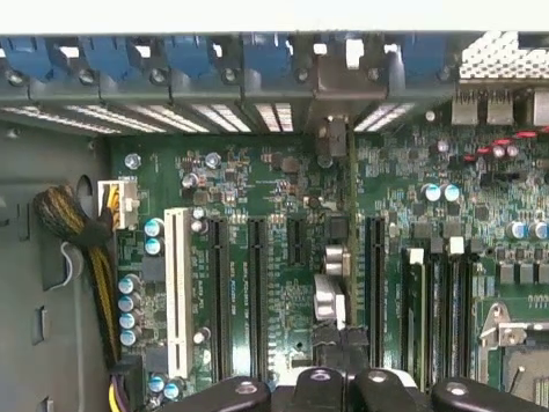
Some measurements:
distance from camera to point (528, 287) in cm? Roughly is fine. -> approx. 24 cm
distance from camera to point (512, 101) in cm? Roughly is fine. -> approx. 22 cm
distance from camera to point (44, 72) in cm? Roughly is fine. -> approx. 13 cm
